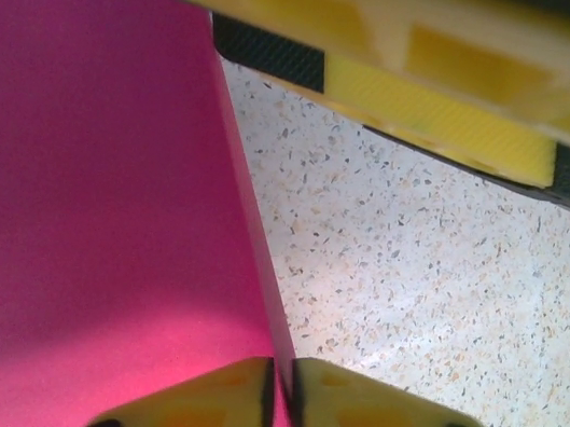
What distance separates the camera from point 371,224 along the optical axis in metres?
0.17

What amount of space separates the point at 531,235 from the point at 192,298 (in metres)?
0.18

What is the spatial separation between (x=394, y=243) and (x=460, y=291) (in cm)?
4.7

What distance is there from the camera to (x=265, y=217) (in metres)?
0.14

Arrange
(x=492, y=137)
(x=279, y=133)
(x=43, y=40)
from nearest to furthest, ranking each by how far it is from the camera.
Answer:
(x=492, y=137) < (x=43, y=40) < (x=279, y=133)

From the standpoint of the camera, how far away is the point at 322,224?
156 millimetres

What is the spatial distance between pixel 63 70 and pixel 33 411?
0.10m

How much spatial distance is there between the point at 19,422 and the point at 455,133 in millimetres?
132

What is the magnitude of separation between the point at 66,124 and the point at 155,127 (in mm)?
24

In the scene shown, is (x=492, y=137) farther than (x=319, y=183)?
No

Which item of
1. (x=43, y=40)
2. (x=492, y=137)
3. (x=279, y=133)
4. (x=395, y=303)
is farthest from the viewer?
(x=395, y=303)

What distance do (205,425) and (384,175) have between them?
124 millimetres

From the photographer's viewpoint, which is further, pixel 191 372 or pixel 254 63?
pixel 191 372

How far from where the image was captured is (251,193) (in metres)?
0.14

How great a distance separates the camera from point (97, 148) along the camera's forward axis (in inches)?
4.59

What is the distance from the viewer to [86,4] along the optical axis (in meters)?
0.12

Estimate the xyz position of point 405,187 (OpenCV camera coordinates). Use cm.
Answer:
(5.0, -1.1, 17.3)

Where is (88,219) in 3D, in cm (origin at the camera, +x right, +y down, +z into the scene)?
(-5.5, 0.2, 11.6)

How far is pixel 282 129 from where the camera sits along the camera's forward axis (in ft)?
0.48

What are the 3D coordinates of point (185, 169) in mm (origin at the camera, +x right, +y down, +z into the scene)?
(-30, -13, 125)

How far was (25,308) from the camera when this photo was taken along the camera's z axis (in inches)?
4.40

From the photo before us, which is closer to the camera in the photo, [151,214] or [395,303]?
[151,214]

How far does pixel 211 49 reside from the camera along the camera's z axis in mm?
128
